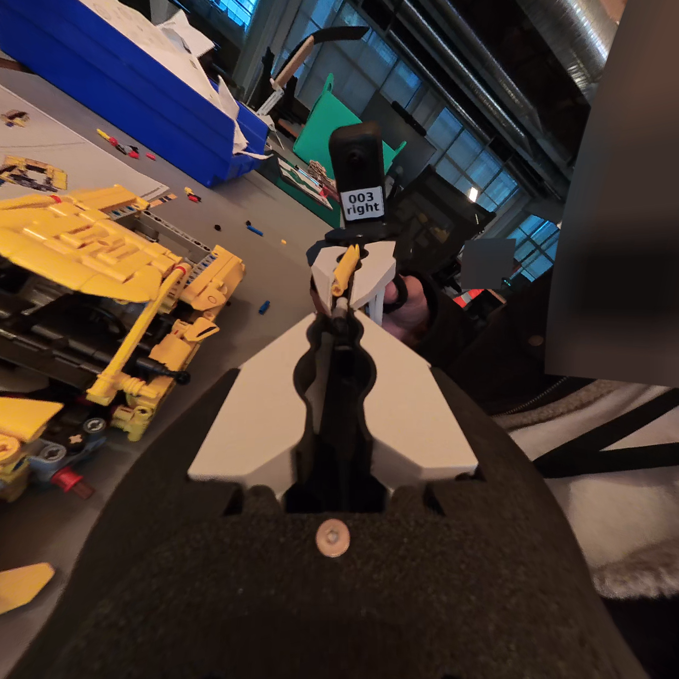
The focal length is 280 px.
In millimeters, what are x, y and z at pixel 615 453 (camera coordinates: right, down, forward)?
(216, 89, 223)

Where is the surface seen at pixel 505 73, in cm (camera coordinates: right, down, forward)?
(229.4, -368.9, 394.4)

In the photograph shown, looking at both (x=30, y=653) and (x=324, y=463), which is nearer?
(x=30, y=653)

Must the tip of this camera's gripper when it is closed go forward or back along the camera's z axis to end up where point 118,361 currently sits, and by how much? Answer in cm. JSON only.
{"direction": "back", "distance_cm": 3.0}

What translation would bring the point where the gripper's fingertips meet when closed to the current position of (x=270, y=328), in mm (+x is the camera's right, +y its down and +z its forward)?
(-71, 3, 138)

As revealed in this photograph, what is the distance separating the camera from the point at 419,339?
1.127ft

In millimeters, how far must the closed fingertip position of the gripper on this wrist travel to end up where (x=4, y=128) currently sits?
360

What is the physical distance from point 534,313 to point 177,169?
1.674ft

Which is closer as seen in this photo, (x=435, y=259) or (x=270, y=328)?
(x=270, y=328)

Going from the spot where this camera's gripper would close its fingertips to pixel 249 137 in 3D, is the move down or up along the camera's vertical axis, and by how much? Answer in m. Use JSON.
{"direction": "up", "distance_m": 0.377}

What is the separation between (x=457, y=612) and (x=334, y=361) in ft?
0.863

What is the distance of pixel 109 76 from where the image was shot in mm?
357

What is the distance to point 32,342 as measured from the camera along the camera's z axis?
116 mm

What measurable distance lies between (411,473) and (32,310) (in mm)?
173

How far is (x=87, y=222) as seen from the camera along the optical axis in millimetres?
146

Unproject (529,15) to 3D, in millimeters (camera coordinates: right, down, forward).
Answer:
(1717, -2926, 2569)

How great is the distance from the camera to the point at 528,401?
0.291m

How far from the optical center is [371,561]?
47 millimetres

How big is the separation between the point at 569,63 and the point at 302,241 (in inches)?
156.09

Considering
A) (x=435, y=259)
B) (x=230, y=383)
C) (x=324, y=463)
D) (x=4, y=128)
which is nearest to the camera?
(x=230, y=383)

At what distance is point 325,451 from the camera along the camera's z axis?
208 mm

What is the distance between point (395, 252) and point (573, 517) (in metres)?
0.244

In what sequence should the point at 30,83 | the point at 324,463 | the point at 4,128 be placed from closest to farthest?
the point at 324,463 < the point at 4,128 < the point at 30,83

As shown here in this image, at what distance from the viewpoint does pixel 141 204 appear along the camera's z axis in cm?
22.5

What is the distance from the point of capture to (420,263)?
47.47 inches

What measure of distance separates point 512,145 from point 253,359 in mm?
6674
